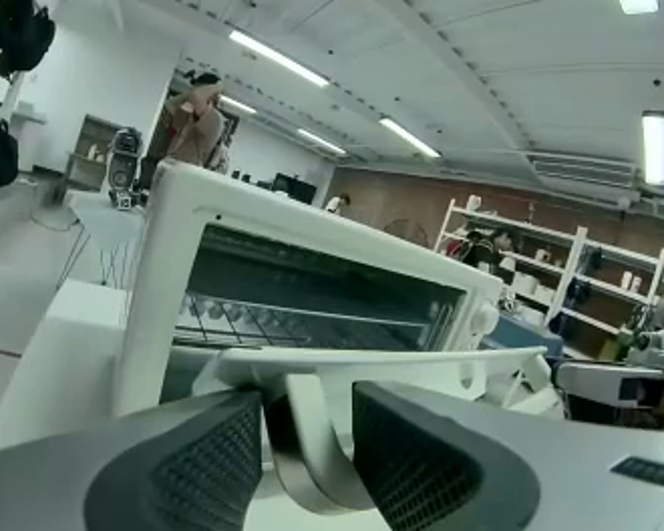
<question>Find the distance between the point at <296, 5> and the camera. (Unit: meters)</question>
<answer>2.21 m from the camera.</answer>
<question>Which one is closer up, the point at <141, 294> or the point at <427, 226>?</question>
<answer>It looks like the point at <141, 294> is nearer.</answer>
<question>Say how much deeper the point at <423, 111> sits than the point at <475, 87>. (Unit: meters)</question>
<answer>Looks like 1.24 m.</answer>
<question>am i right that the point at <387, 65> is further from camera than the point at <397, 125></question>
<answer>no</answer>
<question>How far from the point at <387, 65> is the point at <475, 87>, in meters?</question>
<answer>About 1.03 m apart.</answer>
